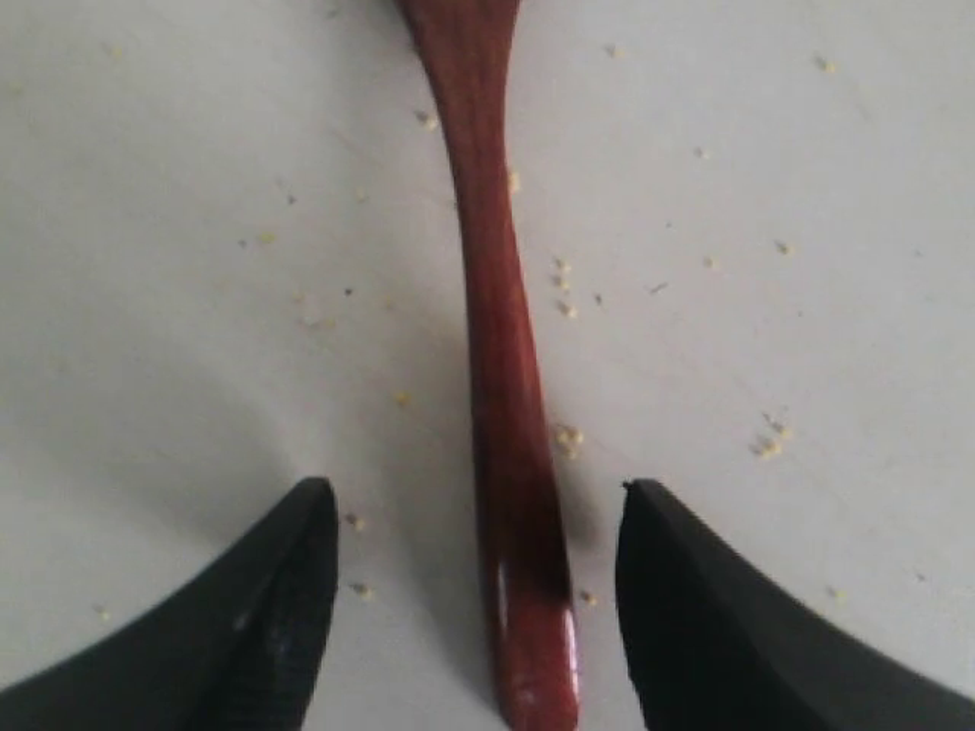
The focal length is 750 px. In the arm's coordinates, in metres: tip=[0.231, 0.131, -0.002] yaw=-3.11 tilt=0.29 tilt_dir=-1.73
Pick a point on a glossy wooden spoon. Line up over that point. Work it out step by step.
Glossy wooden spoon: at (462, 37)
Where the gripper would land: (478, 520)
Gap right in the image ~ -0.005 m
Gap up in the image ~ 0.079 m
Image right, in the arm's axes = (cos(yaw), sin(yaw)) = (cos(-3.11), sin(-3.11)) = (-1.000, -0.032)
Image up, in the arm's axes = (-sin(yaw), cos(yaw)) = (0.032, -1.000)
Move = gap right * image right + gap up * image up = -0.005 * (-1.000, -0.032) + 0.079 * (0.032, -1.000) = (0.008, -0.079) m
Goal = tip + move = (0.231, 0.131) + (0.008, -0.079) = (0.239, 0.052) m
Distance to move = sqrt(0.008**2 + (-0.079)**2) = 0.079 m
Lined up before the move (within 0.02 m)? 0.079 >= 0.02, so no
